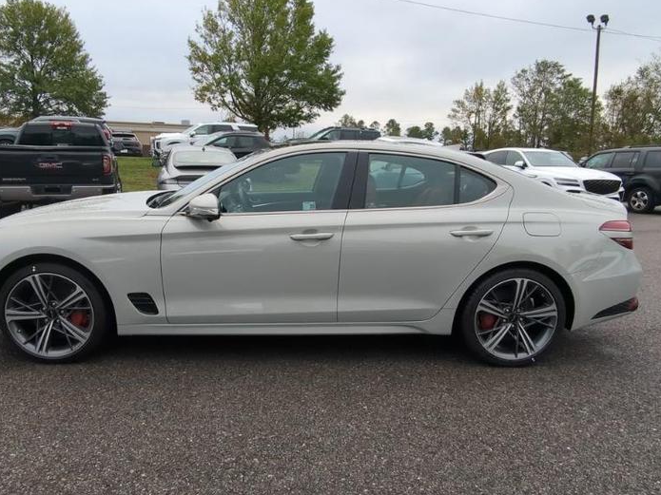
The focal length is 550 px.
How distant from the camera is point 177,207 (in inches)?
150

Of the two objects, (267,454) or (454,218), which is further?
(454,218)

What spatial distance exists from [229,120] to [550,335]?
3627 cm

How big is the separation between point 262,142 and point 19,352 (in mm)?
18788

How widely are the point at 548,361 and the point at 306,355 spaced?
1796 mm

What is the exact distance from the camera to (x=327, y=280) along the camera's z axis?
12.5ft

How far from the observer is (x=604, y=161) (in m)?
16.2

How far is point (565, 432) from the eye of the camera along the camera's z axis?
3.15m

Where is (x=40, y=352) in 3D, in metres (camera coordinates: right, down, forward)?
(-2.00, 0.73, 3.72)

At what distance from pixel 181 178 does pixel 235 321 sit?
6.56 metres

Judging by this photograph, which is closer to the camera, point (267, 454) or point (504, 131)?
point (267, 454)

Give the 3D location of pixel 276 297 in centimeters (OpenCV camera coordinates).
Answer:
(-38, 35, 379)

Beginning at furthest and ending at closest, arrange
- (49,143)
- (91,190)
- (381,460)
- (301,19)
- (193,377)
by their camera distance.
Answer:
(301,19), (49,143), (91,190), (193,377), (381,460)

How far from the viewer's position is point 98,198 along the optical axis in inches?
183

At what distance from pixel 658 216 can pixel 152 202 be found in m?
14.3

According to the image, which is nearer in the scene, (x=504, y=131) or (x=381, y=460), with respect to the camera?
(x=381, y=460)

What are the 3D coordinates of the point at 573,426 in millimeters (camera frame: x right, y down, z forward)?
(1376, 1014, 3227)

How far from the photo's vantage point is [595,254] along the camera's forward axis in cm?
404

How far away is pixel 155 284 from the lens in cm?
370

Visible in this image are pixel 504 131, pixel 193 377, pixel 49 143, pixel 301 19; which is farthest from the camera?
pixel 504 131

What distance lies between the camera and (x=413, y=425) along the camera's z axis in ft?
10.3

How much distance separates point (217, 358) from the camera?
3960mm

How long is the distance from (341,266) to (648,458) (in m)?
2.00
